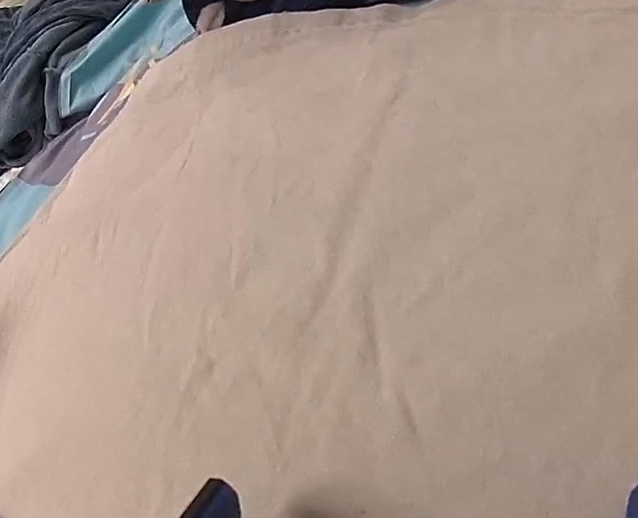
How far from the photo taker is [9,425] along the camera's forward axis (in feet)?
0.739

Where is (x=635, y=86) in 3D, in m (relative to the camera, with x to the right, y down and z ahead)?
(0.114, -0.070, 0.169)

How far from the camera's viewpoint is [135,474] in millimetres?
169

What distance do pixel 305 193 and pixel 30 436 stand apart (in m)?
0.165

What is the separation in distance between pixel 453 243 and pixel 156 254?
13.6 centimetres

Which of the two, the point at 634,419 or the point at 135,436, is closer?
the point at 634,419

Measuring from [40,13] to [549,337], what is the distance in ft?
3.322

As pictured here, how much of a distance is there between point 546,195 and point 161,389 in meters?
0.148

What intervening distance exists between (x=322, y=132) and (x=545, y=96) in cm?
9.6

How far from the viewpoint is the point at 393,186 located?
191 millimetres

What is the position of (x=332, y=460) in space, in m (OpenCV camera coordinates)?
(0.003, 0.054, 0.139)

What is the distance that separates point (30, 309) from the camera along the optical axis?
272mm

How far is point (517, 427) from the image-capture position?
120 mm

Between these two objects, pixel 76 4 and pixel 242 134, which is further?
pixel 76 4

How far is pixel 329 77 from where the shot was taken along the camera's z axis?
0.849 ft

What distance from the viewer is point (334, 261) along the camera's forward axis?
182 millimetres

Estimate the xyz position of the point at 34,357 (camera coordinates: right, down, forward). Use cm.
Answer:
(-14.8, 4.3, 24.4)

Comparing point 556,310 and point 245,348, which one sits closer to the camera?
point 556,310

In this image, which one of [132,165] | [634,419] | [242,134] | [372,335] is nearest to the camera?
[634,419]

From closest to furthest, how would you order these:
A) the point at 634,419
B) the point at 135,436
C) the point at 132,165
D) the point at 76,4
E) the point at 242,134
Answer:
the point at 634,419, the point at 135,436, the point at 242,134, the point at 132,165, the point at 76,4

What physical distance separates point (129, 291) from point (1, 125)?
0.773 m

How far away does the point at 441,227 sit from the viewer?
0.170 m

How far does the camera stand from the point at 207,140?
0.274 meters
